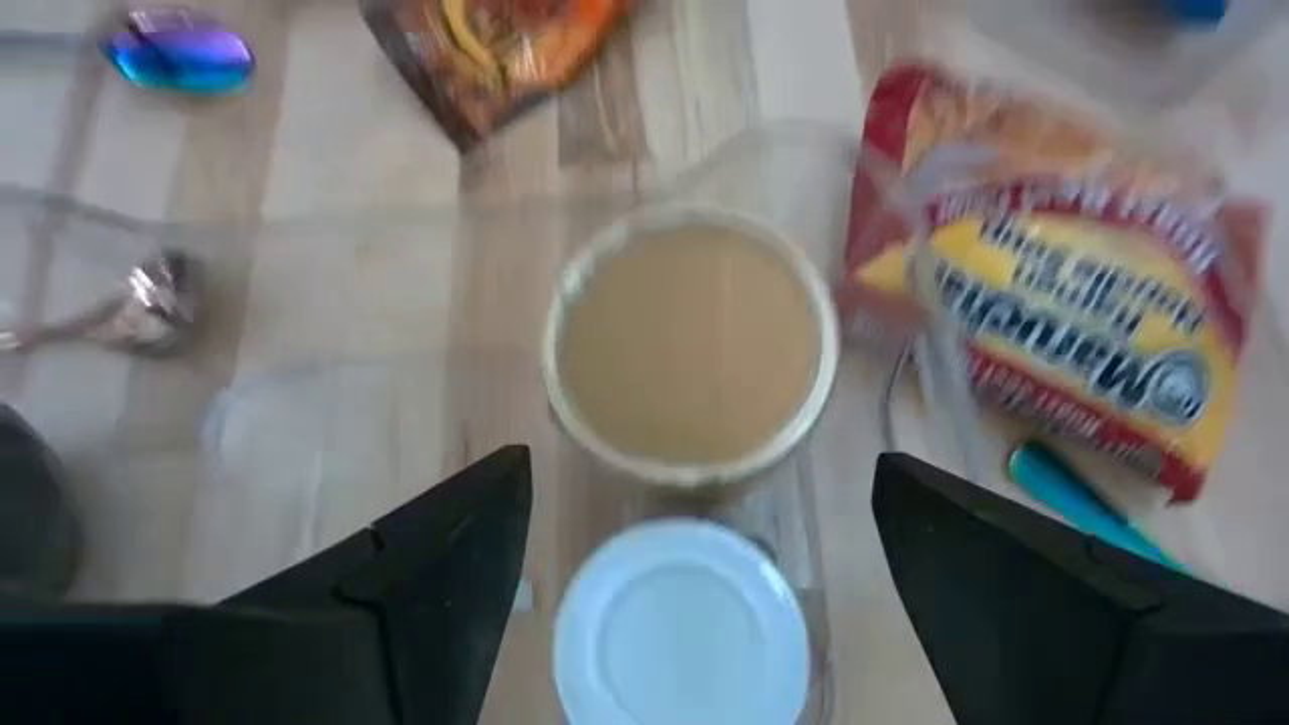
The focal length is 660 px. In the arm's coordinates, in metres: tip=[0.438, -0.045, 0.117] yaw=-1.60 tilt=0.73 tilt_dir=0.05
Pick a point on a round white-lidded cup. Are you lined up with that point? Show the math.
Round white-lidded cup: at (681, 625)
Where the gripper would land, going straight down: (706, 489)
Gap right in the picture ≈ -0.005 m
Gap up in the picture ≈ -0.023 m
Picture right, in the arm's axes = (cos(yaw), sin(yaw)) = (cos(-1.60), sin(-1.60)) = (-0.029, -1.000)
Picture up, in the arm's axes = (-sin(yaw), cos(yaw)) = (1.000, -0.029)
Move = gap right · picture right + gap up · picture up = -0.005 · (-0.029, -1.000) + (-0.023) · (1.000, -0.029) = (-0.023, 0.006) m
Target = tip + move = (0.438, -0.045) + (-0.023, 0.006) = (0.415, -0.039) m
Length of the move = √((-0.023)² + 0.006²) = 0.024 m
Lined up (within 0.02 m)? 0.024 ≥ 0.02, so no
